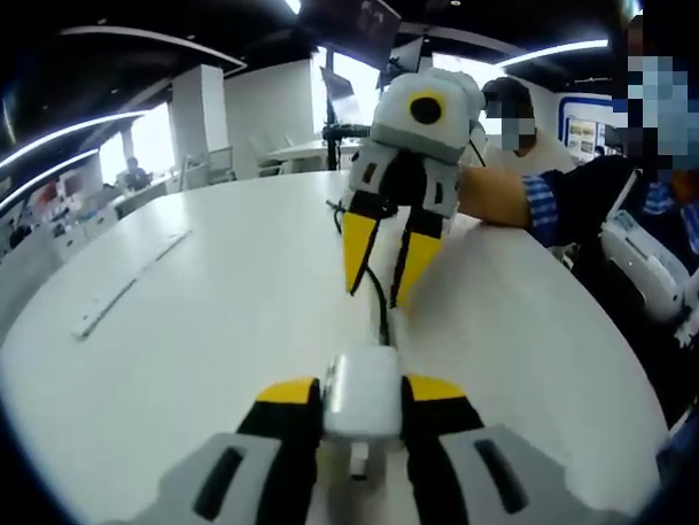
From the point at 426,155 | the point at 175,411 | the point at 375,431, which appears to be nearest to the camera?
the point at 375,431

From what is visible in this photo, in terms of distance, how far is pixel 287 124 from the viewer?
4209 millimetres

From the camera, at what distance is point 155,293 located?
0.214 metres

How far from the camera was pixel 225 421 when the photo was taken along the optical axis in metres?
0.105

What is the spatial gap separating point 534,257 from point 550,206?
4.56 inches

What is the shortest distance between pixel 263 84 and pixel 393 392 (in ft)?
18.256

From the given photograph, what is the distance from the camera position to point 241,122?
4.116 meters

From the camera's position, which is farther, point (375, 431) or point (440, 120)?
point (440, 120)

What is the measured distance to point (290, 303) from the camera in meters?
0.198

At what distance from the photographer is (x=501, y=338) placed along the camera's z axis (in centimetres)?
14.7

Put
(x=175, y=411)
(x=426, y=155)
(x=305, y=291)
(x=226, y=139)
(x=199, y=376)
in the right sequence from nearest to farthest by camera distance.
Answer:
1. (x=175, y=411)
2. (x=199, y=376)
3. (x=426, y=155)
4. (x=305, y=291)
5. (x=226, y=139)

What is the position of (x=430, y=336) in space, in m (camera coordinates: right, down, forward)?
(0.057, 0.052, 0.159)

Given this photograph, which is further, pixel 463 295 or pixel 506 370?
pixel 463 295

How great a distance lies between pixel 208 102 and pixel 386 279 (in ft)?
15.459

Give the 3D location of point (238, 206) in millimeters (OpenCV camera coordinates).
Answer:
(-244, -123, 480)

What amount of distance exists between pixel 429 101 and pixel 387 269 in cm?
15.8

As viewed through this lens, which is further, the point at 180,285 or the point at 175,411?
the point at 180,285

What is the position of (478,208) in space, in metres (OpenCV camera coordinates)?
(0.189, -0.080, 0.315)

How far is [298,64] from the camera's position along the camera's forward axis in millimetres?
3612

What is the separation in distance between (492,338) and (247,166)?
5368mm

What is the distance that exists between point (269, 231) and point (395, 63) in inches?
71.15

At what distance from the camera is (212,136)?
3.360 m

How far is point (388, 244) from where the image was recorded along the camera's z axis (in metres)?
0.284
